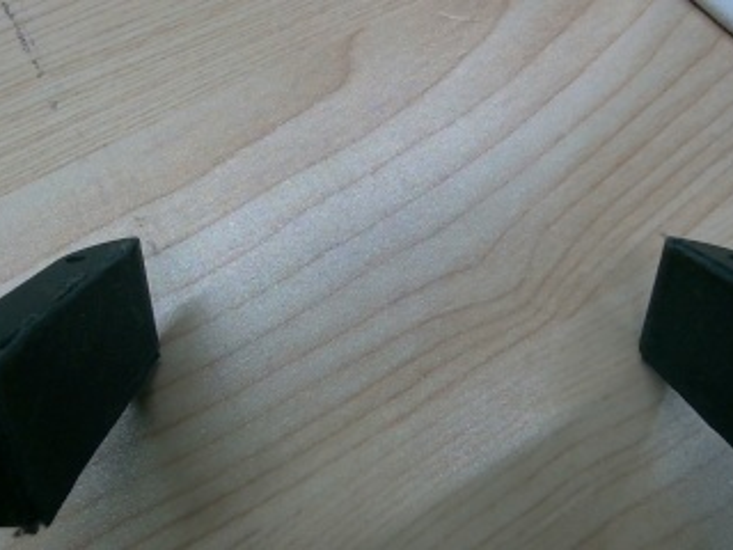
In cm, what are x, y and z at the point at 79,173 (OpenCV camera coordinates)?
(-6.4, -2.3, 11.1)

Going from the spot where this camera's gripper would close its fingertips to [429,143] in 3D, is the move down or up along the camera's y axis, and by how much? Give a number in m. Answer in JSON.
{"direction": "up", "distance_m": 0.026}

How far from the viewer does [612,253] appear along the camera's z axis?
4.16 inches

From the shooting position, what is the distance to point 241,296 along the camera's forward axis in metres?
0.101

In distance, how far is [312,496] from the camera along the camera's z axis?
0.289ft

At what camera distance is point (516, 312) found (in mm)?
101

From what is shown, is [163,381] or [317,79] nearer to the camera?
[163,381]

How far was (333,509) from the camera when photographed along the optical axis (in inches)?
3.44

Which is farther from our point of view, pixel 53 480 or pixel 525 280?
pixel 525 280

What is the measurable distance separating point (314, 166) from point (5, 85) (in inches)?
3.08

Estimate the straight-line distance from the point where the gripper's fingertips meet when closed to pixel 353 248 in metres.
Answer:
0.008

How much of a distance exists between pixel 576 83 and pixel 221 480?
0.391ft

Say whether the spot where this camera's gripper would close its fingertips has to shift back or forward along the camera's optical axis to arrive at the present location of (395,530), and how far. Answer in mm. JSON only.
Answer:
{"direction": "back", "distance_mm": 21}

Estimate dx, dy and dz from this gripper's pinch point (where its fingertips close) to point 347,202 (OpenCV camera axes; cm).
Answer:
(-1.0, -1.1, 0.2)

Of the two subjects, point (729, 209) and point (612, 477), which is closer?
point (612, 477)

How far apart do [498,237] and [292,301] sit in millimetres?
46

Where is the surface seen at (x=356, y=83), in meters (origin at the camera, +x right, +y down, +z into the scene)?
(-0.002, -0.047, 0.121)

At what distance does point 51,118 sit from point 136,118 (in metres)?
0.020

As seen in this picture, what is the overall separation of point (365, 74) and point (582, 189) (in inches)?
2.30

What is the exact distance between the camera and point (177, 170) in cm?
11.1

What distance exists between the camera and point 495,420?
0.093m

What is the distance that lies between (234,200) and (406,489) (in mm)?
69

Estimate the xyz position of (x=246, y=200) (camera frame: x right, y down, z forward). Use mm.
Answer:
(-26, -16, 109)

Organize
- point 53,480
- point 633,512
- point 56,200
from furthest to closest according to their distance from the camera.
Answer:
point 56,200 > point 633,512 > point 53,480

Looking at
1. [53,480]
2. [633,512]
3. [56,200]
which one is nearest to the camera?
[53,480]

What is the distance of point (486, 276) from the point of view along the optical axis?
0.104 metres

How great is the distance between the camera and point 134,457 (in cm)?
9.0
